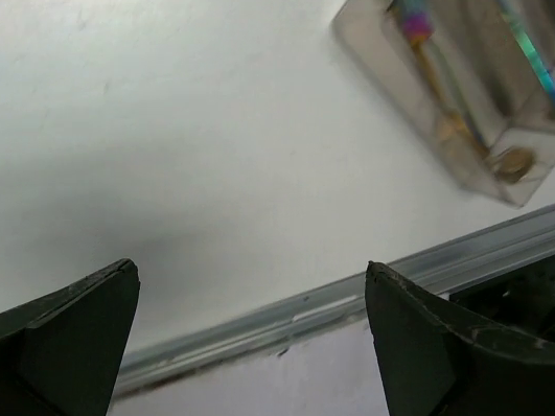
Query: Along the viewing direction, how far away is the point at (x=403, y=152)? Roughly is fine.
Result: approximately 0.38 meters
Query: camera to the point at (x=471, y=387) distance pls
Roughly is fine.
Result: approximately 0.07 meters
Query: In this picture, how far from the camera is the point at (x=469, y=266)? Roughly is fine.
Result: approximately 0.47 meters
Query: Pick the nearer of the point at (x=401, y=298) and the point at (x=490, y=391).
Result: the point at (x=490, y=391)
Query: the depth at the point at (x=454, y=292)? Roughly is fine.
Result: approximately 0.47 meters
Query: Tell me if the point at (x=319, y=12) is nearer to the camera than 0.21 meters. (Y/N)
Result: N
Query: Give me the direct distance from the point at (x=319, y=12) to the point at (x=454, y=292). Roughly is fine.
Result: approximately 0.34 meters
